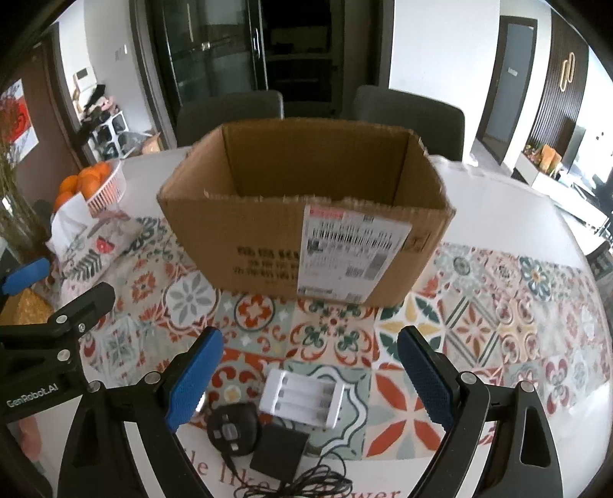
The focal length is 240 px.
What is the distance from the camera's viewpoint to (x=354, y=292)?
237 millimetres

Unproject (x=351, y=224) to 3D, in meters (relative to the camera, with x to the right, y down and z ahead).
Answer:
(0.029, -0.027, 0.158)

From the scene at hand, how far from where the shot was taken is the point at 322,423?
18.8 cm

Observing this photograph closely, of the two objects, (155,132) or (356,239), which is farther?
(155,132)

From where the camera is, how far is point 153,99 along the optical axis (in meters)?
1.074

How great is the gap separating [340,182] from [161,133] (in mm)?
1784

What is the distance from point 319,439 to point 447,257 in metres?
0.292

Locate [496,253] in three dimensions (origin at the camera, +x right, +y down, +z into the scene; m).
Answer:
(0.315, -0.017, 0.308)

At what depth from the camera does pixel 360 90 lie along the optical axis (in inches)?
22.06

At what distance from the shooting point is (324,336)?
0.817ft

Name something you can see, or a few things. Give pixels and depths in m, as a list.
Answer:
- black adapter (280, 452): 0.155 m
- white battery charger (303, 398): 0.205 m
- tiled-pattern cloth (479, 307): 0.256 m
- shipping label (353, 249): 0.181 m
- open cardboard box (307, 230): 0.170 m

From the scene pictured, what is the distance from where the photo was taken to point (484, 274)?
0.286 metres

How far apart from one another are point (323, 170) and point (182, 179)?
0.562 ft

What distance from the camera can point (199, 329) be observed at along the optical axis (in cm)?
25.4

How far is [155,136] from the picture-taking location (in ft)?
4.218

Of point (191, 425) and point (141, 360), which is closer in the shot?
point (191, 425)

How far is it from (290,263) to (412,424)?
0.206m

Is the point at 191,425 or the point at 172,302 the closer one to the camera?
the point at 191,425
